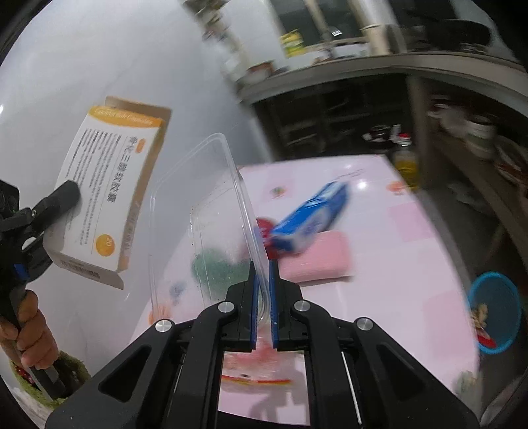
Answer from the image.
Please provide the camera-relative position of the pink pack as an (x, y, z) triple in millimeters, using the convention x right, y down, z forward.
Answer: 81, 63, 285
